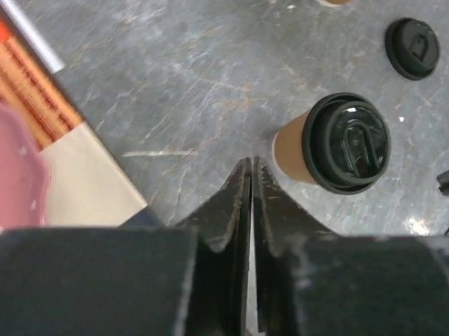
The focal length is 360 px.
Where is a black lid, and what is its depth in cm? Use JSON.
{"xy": [412, 45], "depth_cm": 46.8}
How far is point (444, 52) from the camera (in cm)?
52.0
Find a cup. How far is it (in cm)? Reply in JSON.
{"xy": [334, 147], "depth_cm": 29.5}
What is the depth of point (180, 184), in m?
0.343
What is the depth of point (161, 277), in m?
0.031
